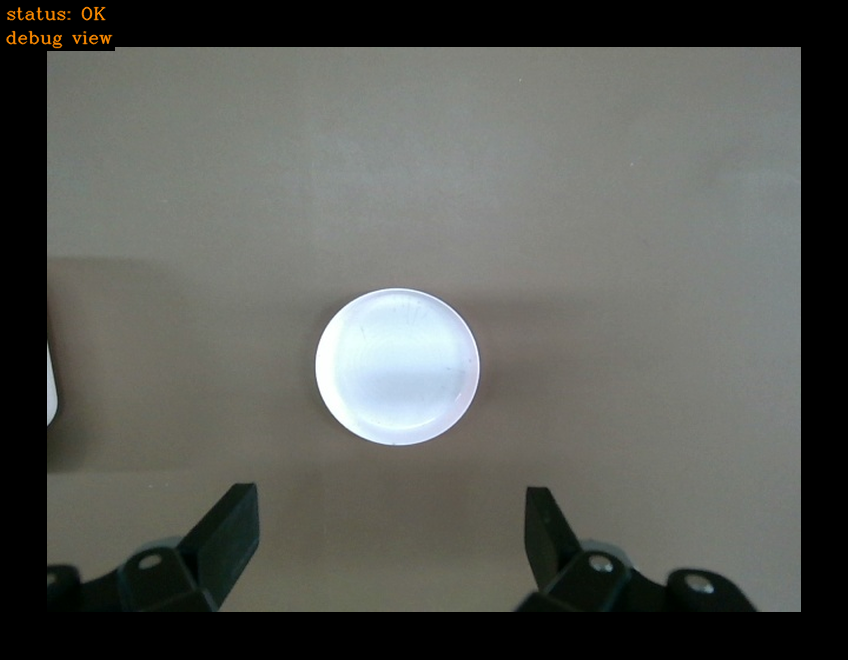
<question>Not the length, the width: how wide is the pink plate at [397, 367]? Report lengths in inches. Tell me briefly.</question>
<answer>Approximately 7.3 in.</answer>
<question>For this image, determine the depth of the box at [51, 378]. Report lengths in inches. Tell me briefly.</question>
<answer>20.0 in, roughly.</answer>
